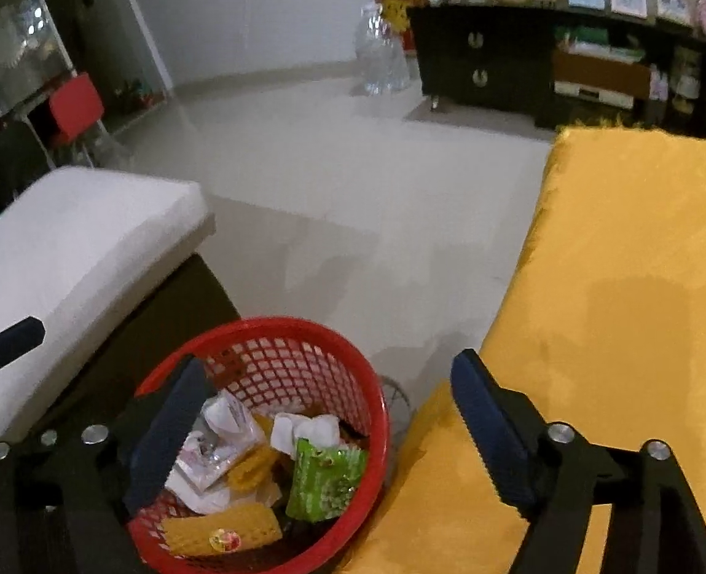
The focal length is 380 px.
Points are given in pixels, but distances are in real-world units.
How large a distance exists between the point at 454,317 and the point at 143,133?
2.689 m

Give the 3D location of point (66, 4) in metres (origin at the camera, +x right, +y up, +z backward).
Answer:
(-3.432, 3.370, -2.591)

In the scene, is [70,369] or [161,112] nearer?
[70,369]

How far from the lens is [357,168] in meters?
1.203

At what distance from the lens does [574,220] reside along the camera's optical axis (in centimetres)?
29.9

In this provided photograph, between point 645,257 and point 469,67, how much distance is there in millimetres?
1147

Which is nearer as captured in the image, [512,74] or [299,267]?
[299,267]

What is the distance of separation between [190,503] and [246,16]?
2652 mm

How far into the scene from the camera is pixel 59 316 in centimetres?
35.1

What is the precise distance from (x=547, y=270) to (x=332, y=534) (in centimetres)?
24.0

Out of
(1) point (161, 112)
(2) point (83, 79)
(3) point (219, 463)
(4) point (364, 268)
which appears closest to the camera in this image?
(3) point (219, 463)

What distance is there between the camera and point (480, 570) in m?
0.150

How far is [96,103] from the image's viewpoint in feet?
5.666

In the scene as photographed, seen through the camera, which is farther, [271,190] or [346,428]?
[271,190]

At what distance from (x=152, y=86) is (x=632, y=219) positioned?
4052mm

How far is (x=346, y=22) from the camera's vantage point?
1.685 m

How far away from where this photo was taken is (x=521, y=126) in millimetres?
1158

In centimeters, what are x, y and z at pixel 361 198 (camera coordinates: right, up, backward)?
(2.6, 25.4, -108.0)

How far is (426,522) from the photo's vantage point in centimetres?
17.7

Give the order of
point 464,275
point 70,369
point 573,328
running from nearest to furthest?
1. point 573,328
2. point 70,369
3. point 464,275

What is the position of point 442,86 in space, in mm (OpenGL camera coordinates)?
(339, 731, -1233)

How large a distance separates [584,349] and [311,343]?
198 mm

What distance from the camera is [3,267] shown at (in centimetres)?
46.2
